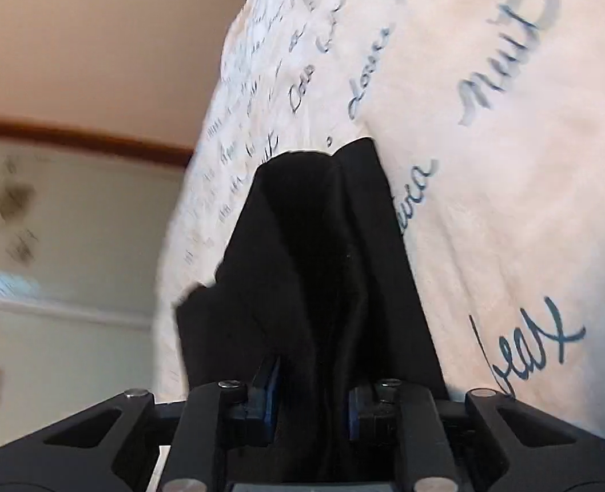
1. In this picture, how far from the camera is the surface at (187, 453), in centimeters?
6.5
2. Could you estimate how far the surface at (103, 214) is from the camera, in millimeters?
1452
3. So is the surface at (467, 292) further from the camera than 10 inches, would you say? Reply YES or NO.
NO
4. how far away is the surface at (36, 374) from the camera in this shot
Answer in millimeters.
991
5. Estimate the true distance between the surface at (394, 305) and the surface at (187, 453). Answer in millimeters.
80
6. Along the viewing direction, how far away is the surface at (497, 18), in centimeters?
11.0
